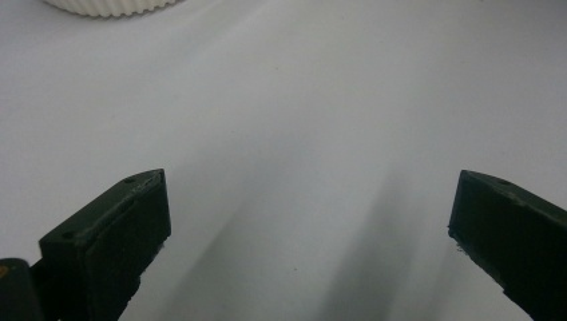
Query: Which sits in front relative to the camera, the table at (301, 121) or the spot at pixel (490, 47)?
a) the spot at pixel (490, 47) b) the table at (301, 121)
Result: b) the table at (301, 121)
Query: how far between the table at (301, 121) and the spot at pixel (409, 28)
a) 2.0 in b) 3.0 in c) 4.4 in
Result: c) 4.4 in
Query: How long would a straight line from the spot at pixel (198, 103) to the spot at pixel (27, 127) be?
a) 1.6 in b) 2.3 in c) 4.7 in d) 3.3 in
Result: d) 3.3 in
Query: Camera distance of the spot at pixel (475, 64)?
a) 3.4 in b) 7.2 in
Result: b) 7.2 in
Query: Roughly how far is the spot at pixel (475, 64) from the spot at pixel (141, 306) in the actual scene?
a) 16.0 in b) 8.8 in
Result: b) 8.8 in
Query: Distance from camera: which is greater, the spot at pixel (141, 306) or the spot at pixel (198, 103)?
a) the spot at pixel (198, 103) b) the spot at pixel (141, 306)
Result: a) the spot at pixel (198, 103)
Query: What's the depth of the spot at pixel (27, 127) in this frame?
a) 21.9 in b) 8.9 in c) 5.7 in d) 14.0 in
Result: c) 5.7 in
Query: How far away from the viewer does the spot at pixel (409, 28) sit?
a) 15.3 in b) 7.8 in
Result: b) 7.8 in
